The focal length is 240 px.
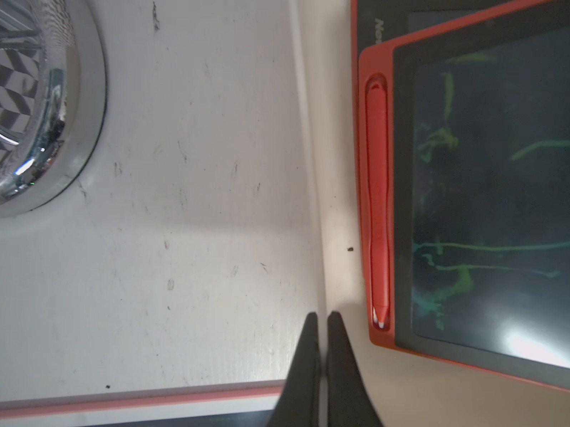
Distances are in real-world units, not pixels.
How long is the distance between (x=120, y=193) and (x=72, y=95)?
0.054 m

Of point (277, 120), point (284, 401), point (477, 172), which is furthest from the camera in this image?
point (277, 120)

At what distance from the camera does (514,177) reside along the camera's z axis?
7.4cm

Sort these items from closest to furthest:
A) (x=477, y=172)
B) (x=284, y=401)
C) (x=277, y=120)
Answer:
1. (x=284, y=401)
2. (x=477, y=172)
3. (x=277, y=120)

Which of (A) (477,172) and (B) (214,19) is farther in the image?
(B) (214,19)

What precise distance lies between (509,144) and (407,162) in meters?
0.031

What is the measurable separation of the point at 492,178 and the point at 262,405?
6.57 inches

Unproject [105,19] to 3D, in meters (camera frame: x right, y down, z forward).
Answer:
(-0.110, -0.112, 0.156)

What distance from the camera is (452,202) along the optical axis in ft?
0.276

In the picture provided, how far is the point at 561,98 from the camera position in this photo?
0.214ft

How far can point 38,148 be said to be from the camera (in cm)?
13.3

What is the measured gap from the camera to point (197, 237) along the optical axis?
154 millimetres

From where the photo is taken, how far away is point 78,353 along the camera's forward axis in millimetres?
158

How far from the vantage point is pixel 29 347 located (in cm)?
15.9

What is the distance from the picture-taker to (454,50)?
0.077 meters

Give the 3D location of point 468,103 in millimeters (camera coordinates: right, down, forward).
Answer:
(62, -35, 78)

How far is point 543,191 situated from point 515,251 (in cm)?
2.0

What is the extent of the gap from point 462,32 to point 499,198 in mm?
53

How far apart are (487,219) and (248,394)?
15.9 cm

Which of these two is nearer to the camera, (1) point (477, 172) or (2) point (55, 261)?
(1) point (477, 172)

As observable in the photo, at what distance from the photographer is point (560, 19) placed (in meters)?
0.064

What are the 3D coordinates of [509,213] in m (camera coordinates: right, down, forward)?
(0.076, 0.000, 0.076)

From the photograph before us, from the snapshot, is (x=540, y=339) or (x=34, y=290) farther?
(x=34, y=290)
